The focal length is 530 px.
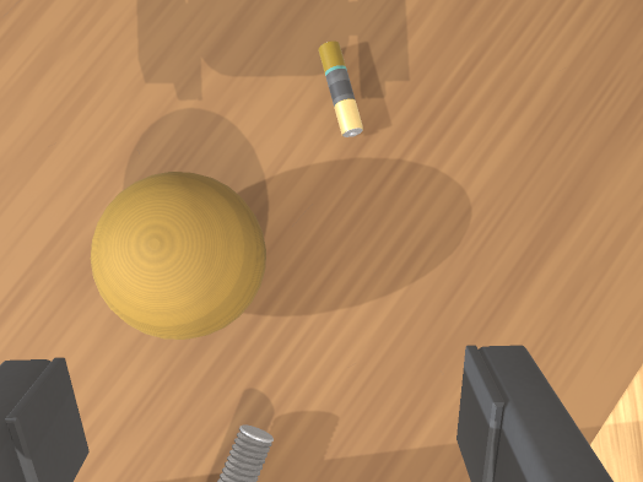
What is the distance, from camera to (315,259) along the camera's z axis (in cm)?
24.6

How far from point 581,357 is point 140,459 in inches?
8.04

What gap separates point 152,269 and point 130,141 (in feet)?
0.33

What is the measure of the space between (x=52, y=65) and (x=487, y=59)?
0.21m

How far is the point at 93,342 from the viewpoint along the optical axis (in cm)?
24.2

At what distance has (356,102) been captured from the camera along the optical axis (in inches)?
10.12

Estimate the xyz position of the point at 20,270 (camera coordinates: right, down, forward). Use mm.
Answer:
(-139, 14, 248)

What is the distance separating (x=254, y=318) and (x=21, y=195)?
12.4 centimetres

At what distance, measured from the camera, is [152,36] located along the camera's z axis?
0.26 meters

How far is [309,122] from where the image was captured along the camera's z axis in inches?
10.08

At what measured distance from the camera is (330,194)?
0.822 ft

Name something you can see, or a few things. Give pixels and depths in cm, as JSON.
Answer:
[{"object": "ball", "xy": [178, 255], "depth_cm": 18.1}, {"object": "battery", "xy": [340, 88], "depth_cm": 24.7}]

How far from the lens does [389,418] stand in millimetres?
235

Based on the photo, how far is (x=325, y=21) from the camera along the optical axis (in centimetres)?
26.4

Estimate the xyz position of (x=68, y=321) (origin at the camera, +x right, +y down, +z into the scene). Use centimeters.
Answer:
(-11.6, 3.7, 24.4)
